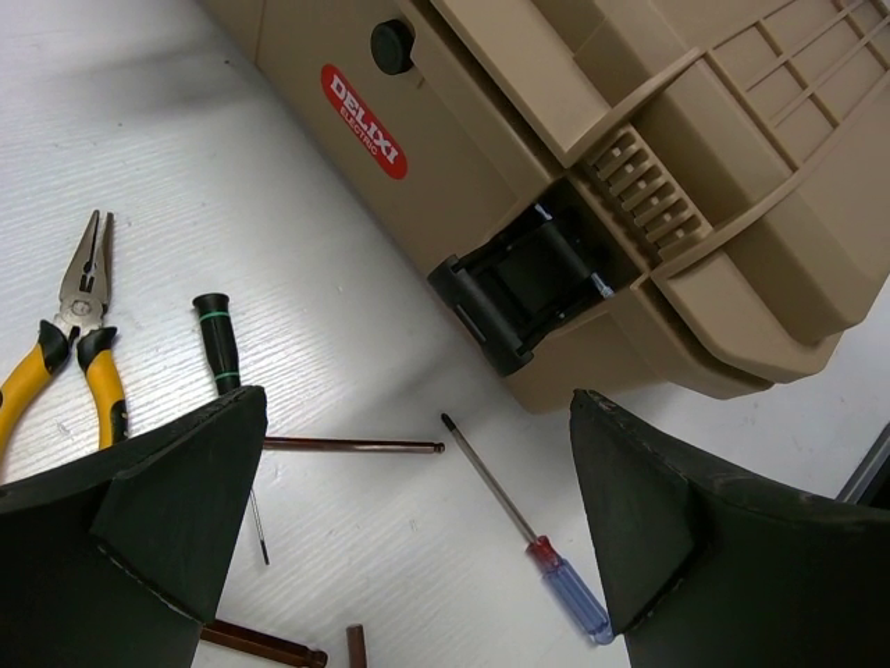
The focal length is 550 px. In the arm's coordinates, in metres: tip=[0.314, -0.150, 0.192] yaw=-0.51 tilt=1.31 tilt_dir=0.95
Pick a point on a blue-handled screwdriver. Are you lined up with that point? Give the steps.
Blue-handled screwdriver: pixel (588, 613)
Where the gripper would land if lowered vertically: (297, 485)
Gap right in the picture ≈ 0.183 m
Gap up in the picture ≈ -0.067 m
Picture right, in the arm's axes = (cos(yaw), sin(yaw)) = (cos(-0.51), sin(-0.51)) = (0.873, -0.488)
Picture up, in the arm's axes = (-sin(yaw), cos(yaw)) = (0.488, 0.873)
Move = gap right × picture right + gap up × picture up = 0.183 × (0.873, -0.488) + (-0.067) × (0.488, 0.873) = (0.127, -0.148) m
Goal = tip + move = (0.314, -0.150) + (0.127, -0.148) = (0.441, -0.298) m
Length of the move = √(0.127² + (-0.148)²) = 0.195 m
Lined up (within 0.02 m)? 0.195 ≥ 0.02, so no
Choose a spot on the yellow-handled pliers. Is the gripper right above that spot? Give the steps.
Yellow-handled pliers: pixel (85, 284)
Where the gripper would land if lowered vertically: (297, 485)
Gap right in the picture ≈ -0.123 m
Gap up in the picture ≈ 0.093 m
Picture right, in the arm's axes = (cos(yaw), sin(yaw)) = (cos(-0.51), sin(-0.51)) = (0.873, -0.488)
Picture up, in the arm's axes = (-sin(yaw), cos(yaw)) = (0.488, 0.873)
Move = gap right × picture right + gap up × picture up = -0.123 × (0.873, -0.488) + 0.093 × (0.488, 0.873) = (-0.062, 0.141) m
Goal = tip + move = (0.314, -0.150) + (-0.062, 0.141) = (0.252, -0.009) m
Length of the move = √((-0.062)² + 0.141²) = 0.154 m
Lined up (within 0.02 m)? 0.154 ≥ 0.02, so no
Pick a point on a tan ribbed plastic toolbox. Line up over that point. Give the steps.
Tan ribbed plastic toolbox: pixel (697, 145)
Where the gripper would land if lowered vertically: (297, 485)
Gap right in the picture ≈ 0.091 m
Gap up in the picture ≈ 0.096 m
Picture right, in the arm's axes = (cos(yaw), sin(yaw)) = (cos(-0.51), sin(-0.51)) = (0.873, -0.488)
Picture up, in the arm's axes = (-sin(yaw), cos(yaw)) = (0.488, 0.873)
Move = gap right × picture right + gap up × picture up = 0.091 × (0.873, -0.488) + 0.096 × (0.488, 0.873) = (0.126, 0.039) m
Goal = tip + move = (0.314, -0.150) + (0.126, 0.039) = (0.440, -0.111) m
Length of the move = √(0.126² + 0.039²) = 0.132 m
Lined up before the move (within 0.02 m)? 0.132 ≥ 0.02, so no
